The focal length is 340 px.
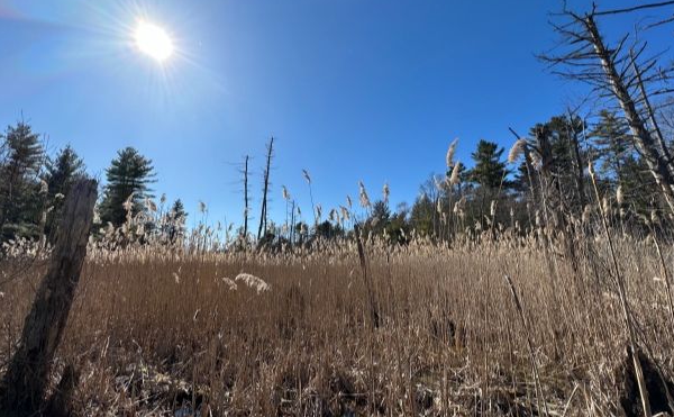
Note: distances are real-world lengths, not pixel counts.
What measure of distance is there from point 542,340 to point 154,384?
306cm

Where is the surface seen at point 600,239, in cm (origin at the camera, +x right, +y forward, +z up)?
(244, 321, -29)

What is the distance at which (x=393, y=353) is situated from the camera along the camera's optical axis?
96.3 inches

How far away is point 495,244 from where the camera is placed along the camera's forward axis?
4130mm

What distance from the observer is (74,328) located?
274 centimetres

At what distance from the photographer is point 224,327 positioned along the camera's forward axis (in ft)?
10.5

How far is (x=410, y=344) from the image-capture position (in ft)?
8.36

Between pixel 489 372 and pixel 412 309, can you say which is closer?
pixel 489 372

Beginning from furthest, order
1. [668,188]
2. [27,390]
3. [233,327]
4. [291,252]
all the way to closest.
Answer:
[291,252] > [668,188] > [233,327] > [27,390]

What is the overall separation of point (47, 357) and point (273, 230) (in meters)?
6.11

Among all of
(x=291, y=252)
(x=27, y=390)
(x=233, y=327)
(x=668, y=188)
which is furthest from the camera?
(x=291, y=252)

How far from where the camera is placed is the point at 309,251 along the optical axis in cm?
630

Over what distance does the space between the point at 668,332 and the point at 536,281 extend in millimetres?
1237

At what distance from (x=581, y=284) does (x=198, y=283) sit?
12.0 feet

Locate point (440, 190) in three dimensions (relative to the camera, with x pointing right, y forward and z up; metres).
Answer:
(1.09, 3.61, 0.19)

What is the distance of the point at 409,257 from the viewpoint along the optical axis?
15.5 feet

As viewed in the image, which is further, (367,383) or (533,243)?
(533,243)

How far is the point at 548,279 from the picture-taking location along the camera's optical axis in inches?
131

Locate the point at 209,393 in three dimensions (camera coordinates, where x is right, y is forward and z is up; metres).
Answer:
(-0.79, 2.12, -1.16)

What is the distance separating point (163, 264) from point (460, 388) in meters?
3.53

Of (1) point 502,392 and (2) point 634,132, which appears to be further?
(2) point 634,132

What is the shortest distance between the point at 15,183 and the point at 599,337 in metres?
4.18

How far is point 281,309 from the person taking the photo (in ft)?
12.6
